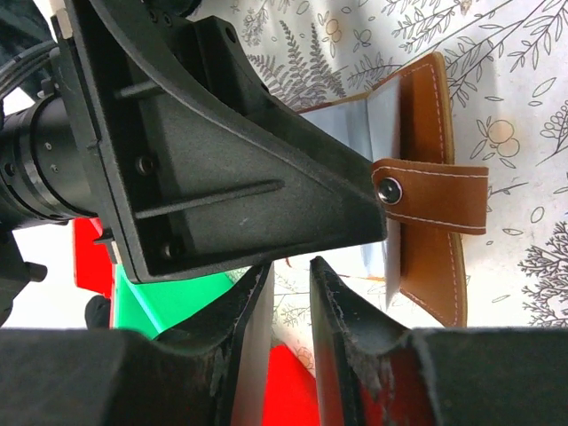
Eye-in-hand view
Is point (46, 236) or is point (545, 149) the farther one from the camera? Tell me briefly.
Point (46, 236).

Depth estimate for point (133, 126), please. I need it in millimeters. A rough figure will do. Tell me briefly.
127 millimetres, roughly.

Distance of point (176, 378) from the lens in millimeters? A rough figure will do. Tell me briefly.
About 43 millimetres from the camera.

Checking: how far is point (175, 340) from point (160, 272) in millimeters? A rough figure will do. Answer in a sentence.
It comes to 61 millimetres.

What's the depth of point (160, 272) in this frame in millimeters? A rough figure will do. Answer in a sentence.
I'd say 126 millimetres.

Is the camera closer to point (175, 340) than to point (73, 189)?
yes

